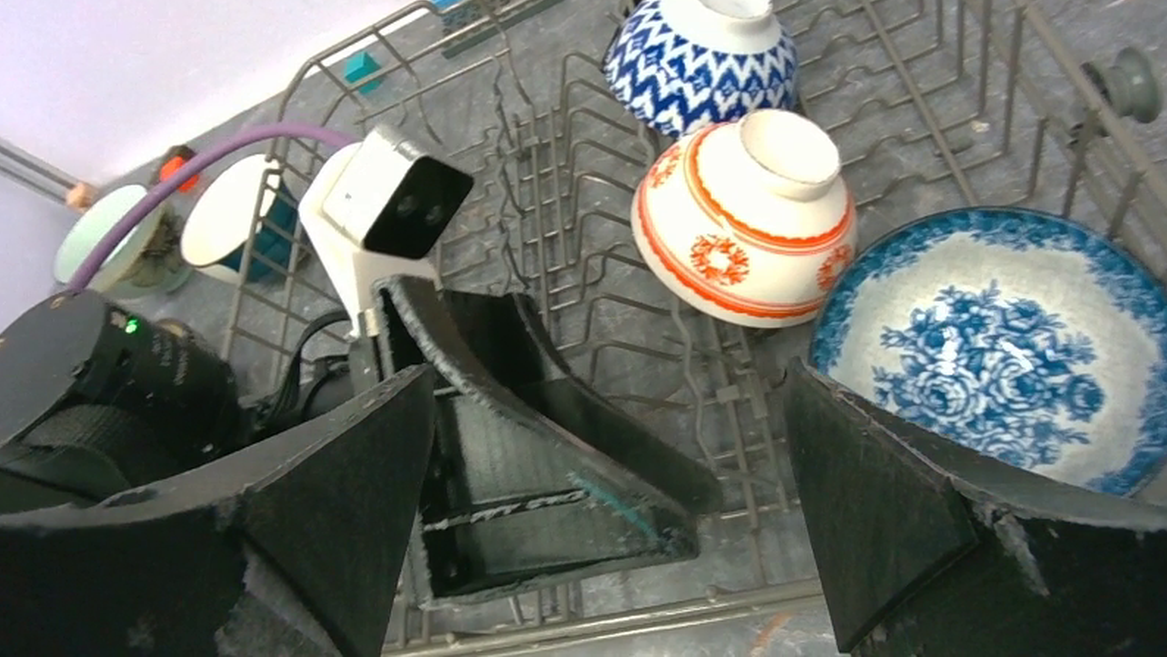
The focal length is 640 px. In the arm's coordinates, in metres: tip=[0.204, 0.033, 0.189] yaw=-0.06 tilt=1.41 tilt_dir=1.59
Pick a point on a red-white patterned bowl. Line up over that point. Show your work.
Red-white patterned bowl: pixel (744, 224)
Spot straight below the gripper: (773, 513)
Error right in the picture ≈ 0.018 m, after correcting for the viewing angle (in raw pixels, the point is left of the landing spot)
Error up in the picture ≈ 0.103 m
Picture right, in the arm's axes = (cos(yaw), sin(yaw)) = (cos(-0.06), sin(-0.06)) = (0.998, -0.060)
Picture up, in the arm's axes = (-sin(yaw), cos(yaw)) = (0.060, 0.998)
Move = error right · picture right + error up · picture up = 0.018 · (0.998, -0.060) + 0.103 · (0.060, 0.998) = (0.024, 0.102) m
New position = tip + move = (0.204, 0.033) + (0.024, 0.102) = (0.228, 0.135) m
Length of the move = √(0.024² + 0.102²) = 0.105 m
Lined up to begin with (within 0.02 m)? 0.105 ≥ 0.02, so no
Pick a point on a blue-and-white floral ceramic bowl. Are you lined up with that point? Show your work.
Blue-and-white floral ceramic bowl: pixel (701, 62)
Spot straight below the gripper: (773, 513)
Error right in the picture ≈ 0.006 m, after correcting for the viewing angle (in raw pixels, the point is left of the landing spot)
Error up in the picture ≈ 0.210 m
Picture right, in the arm's axes = (cos(yaw), sin(yaw)) = (cos(-0.06), sin(-0.06)) = (0.998, -0.060)
Picture up, in the arm's axes = (-sin(yaw), cos(yaw)) = (0.060, 0.998)
Move = error right · picture right + error up · picture up = 0.006 · (0.998, -0.060) + 0.210 · (0.060, 0.998) = (0.019, 0.209) m
New position = tip + move = (0.204, 0.033) + (0.019, 0.209) = (0.223, 0.242) m
Length of the move = √(0.019² + 0.209²) = 0.210 m
Lined up (within 0.02 m)? 0.210 ≥ 0.02, so no
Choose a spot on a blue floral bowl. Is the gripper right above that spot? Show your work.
Blue floral bowl: pixel (1000, 327)
Spot straight below the gripper: (773, 513)
Error right in the picture ≈ 0.107 m
Error up in the picture ≈ 0.061 m
Picture right, in the arm's axes = (cos(yaw), sin(yaw)) = (cos(-0.06), sin(-0.06)) = (0.998, -0.060)
Picture up, in the arm's axes = (-sin(yaw), cos(yaw)) = (0.060, 0.998)
Move = error right · picture right + error up · picture up = 0.107 · (0.998, -0.060) + 0.061 · (0.060, 0.998) = (0.110, 0.054) m
New position = tip + move = (0.204, 0.033) + (0.110, 0.054) = (0.314, 0.087) m
Length of the move = √(0.110² + 0.054²) = 0.123 m
Lined up (within 0.02 m)? 0.123 ≥ 0.02, so no
